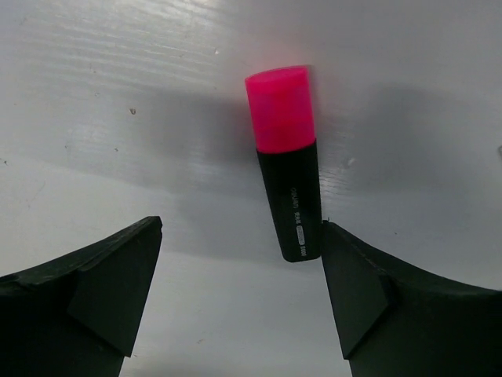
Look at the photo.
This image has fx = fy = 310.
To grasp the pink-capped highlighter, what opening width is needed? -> About 2.6 centimetres, judging by the image.
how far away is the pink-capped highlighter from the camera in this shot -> It's about 12.4 centimetres away.
